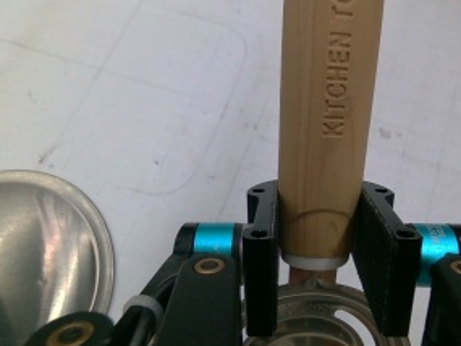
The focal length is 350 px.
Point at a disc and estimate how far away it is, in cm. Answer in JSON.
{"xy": [16, 249], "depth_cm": 21.1}
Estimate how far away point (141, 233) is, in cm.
22.0
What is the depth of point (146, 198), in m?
0.23
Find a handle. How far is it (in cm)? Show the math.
Pixel: (330, 104)
Edge pixels: (279, 131), (368, 136)
Size in the image = √((368 - 279)² + (136 - 131)²) = 89 px
Physical size ≈ 2.2 cm
Distance from the camera = focal length · physical size / size in the image = 350 · 2.2 / 89 = 8.7 cm
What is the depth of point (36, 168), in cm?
23.3
